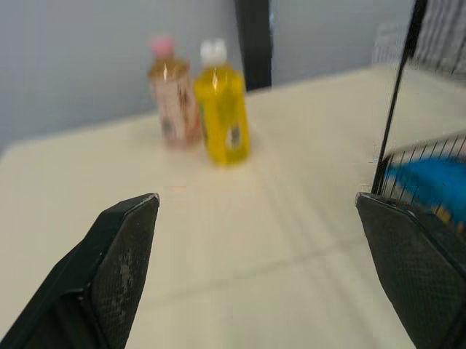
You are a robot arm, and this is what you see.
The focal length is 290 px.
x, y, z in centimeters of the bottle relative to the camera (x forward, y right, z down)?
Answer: (32.5, -1.7, -10.2)
